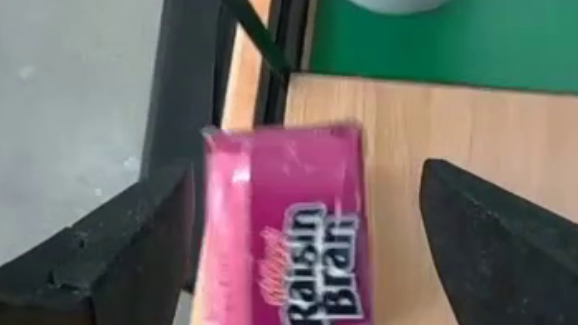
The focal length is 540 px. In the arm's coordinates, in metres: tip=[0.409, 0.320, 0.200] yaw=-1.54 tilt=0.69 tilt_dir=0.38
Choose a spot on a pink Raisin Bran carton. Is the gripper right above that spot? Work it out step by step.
Pink Raisin Bran carton: at (289, 249)
Going straight down, the gripper lands at: (328, 192)
Error right in the picture ≈ -0.010 m
Error up in the picture ≈ -0.014 m
Picture right, in the arm's axes = (cos(yaw), sin(yaw)) = (cos(-1.54), sin(-1.54)) = (0.031, -1.000)
Picture up, in the arm's axes = (-sin(yaw), cos(yaw)) = (1.000, 0.031)
Move = error right × picture right + error up × picture up = -0.010 × (0.031, -1.000) + (-0.014) × (1.000, 0.031) = (-0.014, 0.010) m
Target = tip + move = (0.409, 0.320) + (-0.014, 0.010) = (0.395, 0.330) m
Distance to move = √((-0.014)² + 0.010²) = 0.017 m
Lined up (within 0.02 m)? 0.017 < 0.02, so yes
